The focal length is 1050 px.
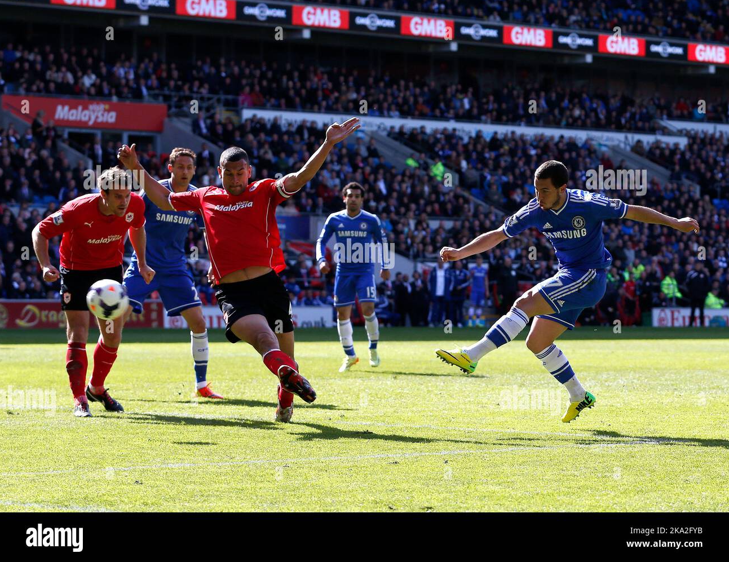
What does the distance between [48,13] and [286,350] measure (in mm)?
35752

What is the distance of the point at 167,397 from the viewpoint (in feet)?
36.6

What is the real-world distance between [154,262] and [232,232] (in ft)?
10.1

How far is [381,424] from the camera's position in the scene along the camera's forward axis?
8.81 metres

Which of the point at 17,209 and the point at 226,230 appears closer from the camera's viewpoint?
the point at 226,230

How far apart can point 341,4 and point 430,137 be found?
7134mm

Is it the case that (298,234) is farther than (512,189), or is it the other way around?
(512,189)

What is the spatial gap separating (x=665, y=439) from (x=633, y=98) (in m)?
50.1

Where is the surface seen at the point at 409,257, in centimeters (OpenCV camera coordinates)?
(149, -78, 3475)

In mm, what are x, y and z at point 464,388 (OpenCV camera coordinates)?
(1178, 1257, 12337)

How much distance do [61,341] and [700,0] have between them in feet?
145

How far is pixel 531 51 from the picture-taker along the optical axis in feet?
168

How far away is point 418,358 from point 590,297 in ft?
29.3

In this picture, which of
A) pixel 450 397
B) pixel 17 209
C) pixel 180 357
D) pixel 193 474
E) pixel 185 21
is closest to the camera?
pixel 193 474

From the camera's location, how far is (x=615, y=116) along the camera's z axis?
167 feet

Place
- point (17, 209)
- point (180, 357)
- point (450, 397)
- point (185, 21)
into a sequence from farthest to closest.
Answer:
point (185, 21), point (17, 209), point (180, 357), point (450, 397)

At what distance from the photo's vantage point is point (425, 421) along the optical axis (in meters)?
9.03

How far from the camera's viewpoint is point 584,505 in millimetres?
5309

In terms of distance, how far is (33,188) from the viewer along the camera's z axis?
30.7 meters

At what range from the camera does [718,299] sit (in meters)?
36.4

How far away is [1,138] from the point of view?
31.8 metres

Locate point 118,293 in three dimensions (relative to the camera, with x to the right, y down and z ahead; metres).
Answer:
(-1.99, 0.10, 8.48)
